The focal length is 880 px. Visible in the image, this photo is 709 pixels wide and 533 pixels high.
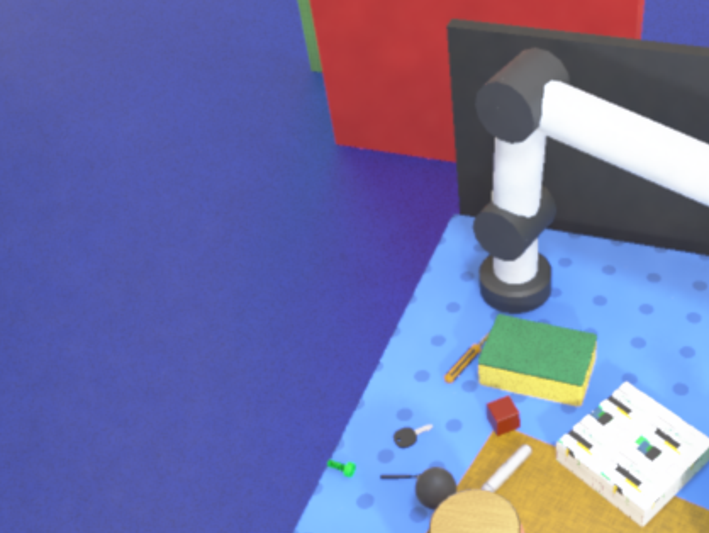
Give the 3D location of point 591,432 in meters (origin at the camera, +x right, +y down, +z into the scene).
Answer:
(0.229, 0.160, 0.824)

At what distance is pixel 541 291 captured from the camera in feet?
3.210

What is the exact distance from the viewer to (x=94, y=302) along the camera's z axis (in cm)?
230.0

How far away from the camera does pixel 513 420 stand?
864 mm

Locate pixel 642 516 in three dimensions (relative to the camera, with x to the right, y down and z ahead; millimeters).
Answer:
(261, 228, 764)

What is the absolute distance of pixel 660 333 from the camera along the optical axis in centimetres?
94.3

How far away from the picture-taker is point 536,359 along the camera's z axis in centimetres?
89.1

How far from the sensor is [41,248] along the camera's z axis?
2.489 m

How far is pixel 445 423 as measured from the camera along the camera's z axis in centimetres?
89.7

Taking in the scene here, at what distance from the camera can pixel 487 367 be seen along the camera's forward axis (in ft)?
2.958

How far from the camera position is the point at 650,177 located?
794mm
